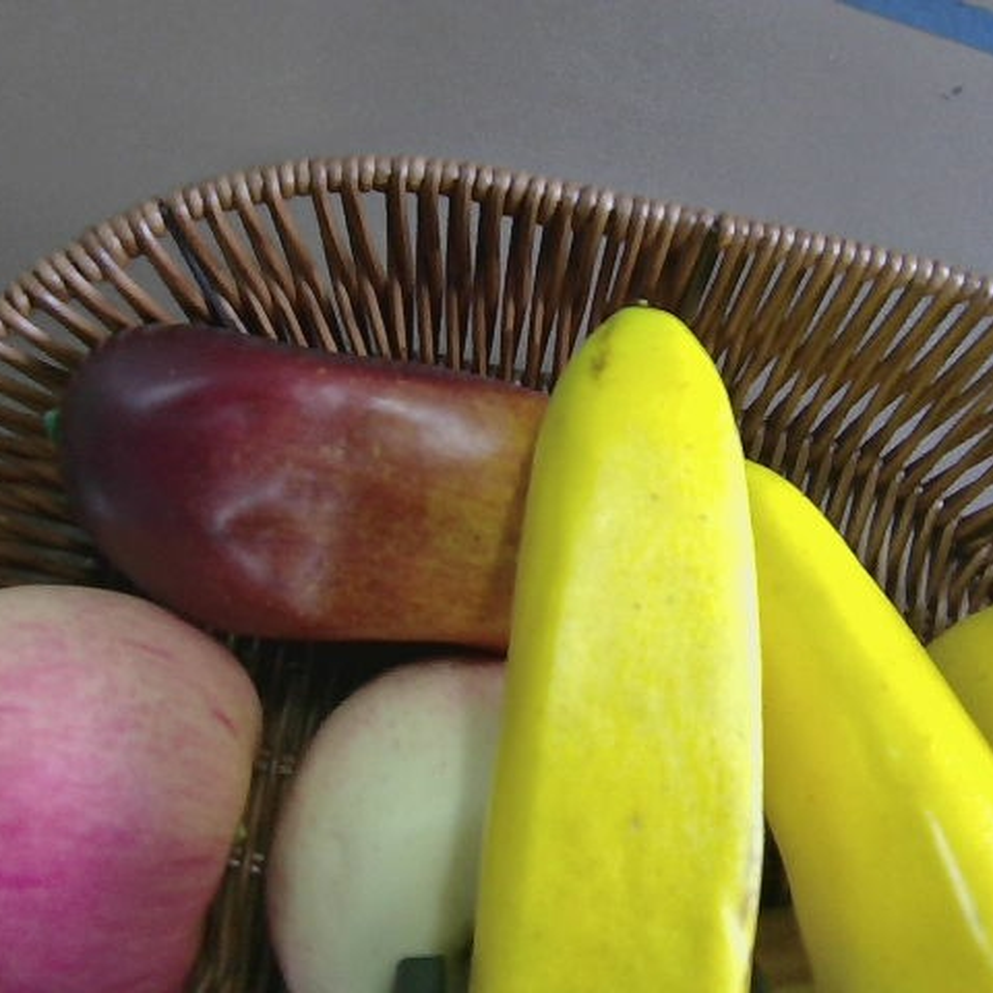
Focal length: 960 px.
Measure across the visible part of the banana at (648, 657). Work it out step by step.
Physical size ≈ 3.3 cm
Edges: (512, 645), (760, 667)
Size in the image = √((760 − 512)² + (667 − 645)²) = 249 px
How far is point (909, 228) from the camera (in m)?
0.234
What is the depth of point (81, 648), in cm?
15.9
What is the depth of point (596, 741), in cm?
11.8
